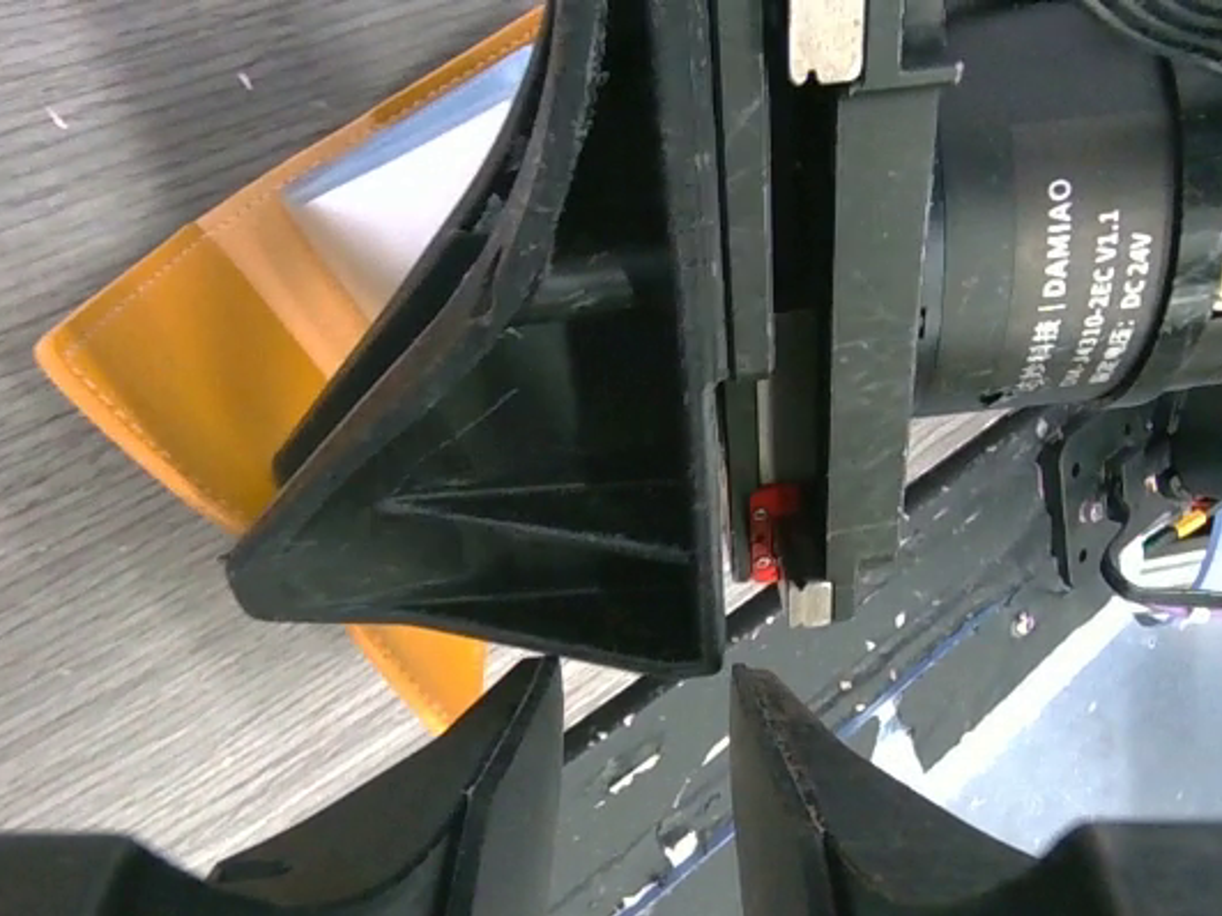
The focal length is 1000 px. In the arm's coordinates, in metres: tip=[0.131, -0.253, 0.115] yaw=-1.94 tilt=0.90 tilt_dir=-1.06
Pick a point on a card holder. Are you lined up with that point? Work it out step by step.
Card holder: pixel (178, 346)
Spot straight below the gripper: (636, 677)
Gap right in the image ≈ -0.040 m
Gap up in the image ≈ 0.049 m
Image right, in the arm's axes = (cos(yaw), sin(yaw)) = (cos(-1.94), sin(-1.94)) = (-0.361, -0.933)
Image up, in the arm's axes = (-sin(yaw), cos(yaw)) = (0.933, -0.361)
Move = gap right × image right + gap up × image up = -0.040 × (-0.361, -0.933) + 0.049 × (0.933, -0.361) = (0.060, 0.020) m
Goal = tip + move = (0.131, -0.253) + (0.060, 0.020) = (0.191, -0.233) m
Length of the move = √(0.060² + 0.020²) = 0.063 m
Lined up (within 0.02 m)? 0.063 ≥ 0.02, so no
